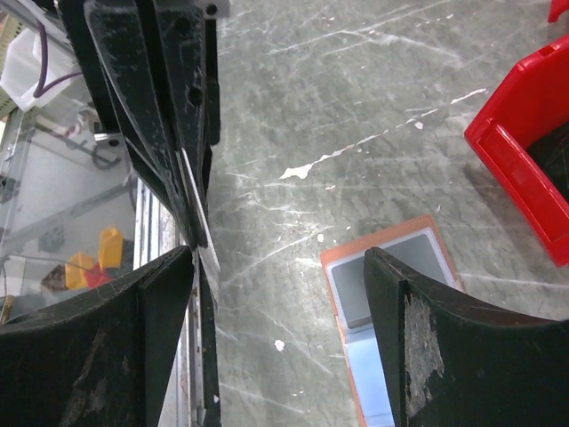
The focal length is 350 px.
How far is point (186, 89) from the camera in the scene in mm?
177

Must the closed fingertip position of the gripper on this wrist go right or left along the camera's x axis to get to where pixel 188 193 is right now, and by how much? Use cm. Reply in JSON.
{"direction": "left", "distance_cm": 5.1}

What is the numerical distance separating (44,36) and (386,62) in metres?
0.680

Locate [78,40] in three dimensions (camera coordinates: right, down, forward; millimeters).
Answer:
(-100, -80, 163)

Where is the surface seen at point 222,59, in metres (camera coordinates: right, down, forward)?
(-0.103, -0.227, 0.521)

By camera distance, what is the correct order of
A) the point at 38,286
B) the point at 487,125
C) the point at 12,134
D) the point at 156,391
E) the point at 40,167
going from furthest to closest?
1. the point at 12,134
2. the point at 40,167
3. the point at 38,286
4. the point at 487,125
5. the point at 156,391

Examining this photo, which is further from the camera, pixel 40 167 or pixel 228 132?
pixel 40 167

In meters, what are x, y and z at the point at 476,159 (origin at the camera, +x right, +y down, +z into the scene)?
(0.158, -0.044, 0.296)

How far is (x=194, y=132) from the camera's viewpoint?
183 millimetres

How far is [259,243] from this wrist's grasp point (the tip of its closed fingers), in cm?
22.6

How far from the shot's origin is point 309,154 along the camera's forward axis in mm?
382

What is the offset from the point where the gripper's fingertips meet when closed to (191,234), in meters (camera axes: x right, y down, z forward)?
(-0.050, -0.004, 0.038)

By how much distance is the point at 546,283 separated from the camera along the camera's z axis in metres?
0.244

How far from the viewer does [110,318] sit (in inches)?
3.19

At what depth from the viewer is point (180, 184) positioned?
0.601 ft

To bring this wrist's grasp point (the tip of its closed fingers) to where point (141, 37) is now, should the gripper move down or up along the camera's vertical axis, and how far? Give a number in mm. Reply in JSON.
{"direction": "up", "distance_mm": 96}

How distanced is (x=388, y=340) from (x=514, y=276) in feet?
0.656

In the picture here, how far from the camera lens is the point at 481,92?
0.314 m

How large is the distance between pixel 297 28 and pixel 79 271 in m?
0.469

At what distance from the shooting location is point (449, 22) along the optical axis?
35.5 centimetres

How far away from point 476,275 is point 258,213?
0.220 metres

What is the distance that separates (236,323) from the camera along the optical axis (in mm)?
350

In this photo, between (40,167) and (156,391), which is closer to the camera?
(156,391)

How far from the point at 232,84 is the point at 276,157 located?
16.0 cm

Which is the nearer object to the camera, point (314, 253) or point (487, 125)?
point (487, 125)

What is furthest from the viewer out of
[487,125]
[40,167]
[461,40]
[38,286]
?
[40,167]

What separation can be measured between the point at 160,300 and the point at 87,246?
0.499 meters
